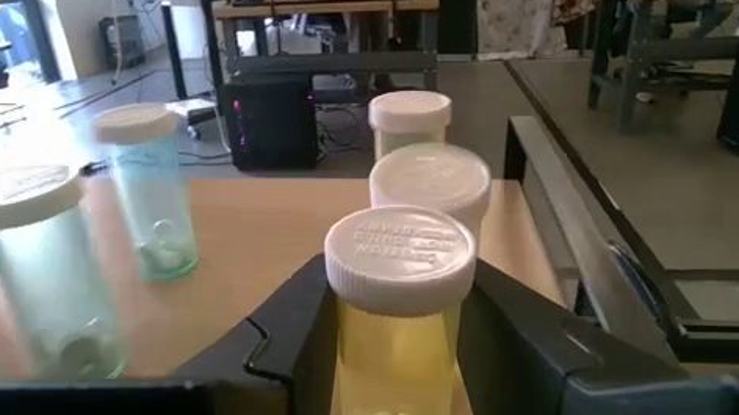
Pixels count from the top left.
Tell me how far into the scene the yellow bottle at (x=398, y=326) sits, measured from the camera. It's about 0.3 feet away.
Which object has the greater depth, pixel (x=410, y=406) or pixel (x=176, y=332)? pixel (x=176, y=332)
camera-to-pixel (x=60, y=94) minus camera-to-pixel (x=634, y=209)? By about 6.2 feet.
